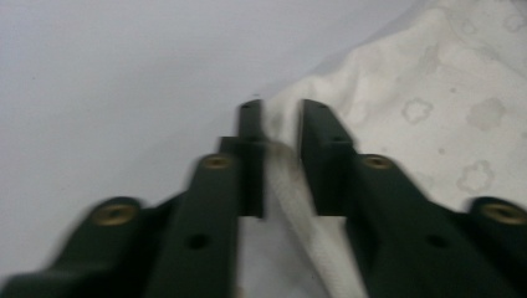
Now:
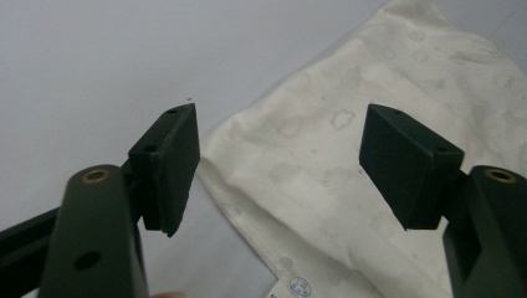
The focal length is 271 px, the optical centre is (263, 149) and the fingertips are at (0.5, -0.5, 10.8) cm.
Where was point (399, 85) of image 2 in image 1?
[489, 69]
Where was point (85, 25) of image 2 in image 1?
out of view
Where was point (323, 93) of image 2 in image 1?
[398, 74]
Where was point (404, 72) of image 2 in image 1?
[495, 53]
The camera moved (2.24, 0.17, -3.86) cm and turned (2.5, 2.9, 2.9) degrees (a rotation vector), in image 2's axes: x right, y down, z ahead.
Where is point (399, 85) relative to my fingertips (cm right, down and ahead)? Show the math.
In image 1: (489, 69)
Lens distortion: small
Without the rotation = (489, 69) rotated by (-2.5, -2.9, -2.9) degrees = (460, 74)
Parallax in x = 460 − 399 = 61 px
Pixels from centre = 460 − 263 = 197 px
Depth = (focal length × move right − pixels from centre × move ahead) ÷ parallax = (271 × 2.24 − 197 × (-3.86)) ÷ 61 = (607.04 − (-760.42)) ÷ 61 = 1367.46 ÷ 61 = 22.4 cm
Right of the camera = (x − centre x) × depth ÷ focal length = (399 − 263) × 22.4 ÷ 271 = 11.2 cm
Down from the camera = (y − centre y) × depth ÷ focal length = (85 − 149) × 22.4 ÷ 271 = -5.3 cm
Offset = (right, down, depth) − fingertips = (11.2, -5.3, 22.4) − (0.5, -0.5, 10.8) = (10.7, -4.8, 11.6) cm
Between the fingers? no
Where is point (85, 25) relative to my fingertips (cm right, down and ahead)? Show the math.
In image 1: out of view, so can't triangulate
Depth ≈ 20.2 cm
Right of the camera ≈ -13.5 cm
Down from the camera ≈ -9.4 cm
Offset = (right, down, depth) − fingertips = (-13.5, -9.4, 20.2) − (0.5, -0.5, 10.8) = (-14.0, -8.9, 9.4) cm
Between the fingers? no
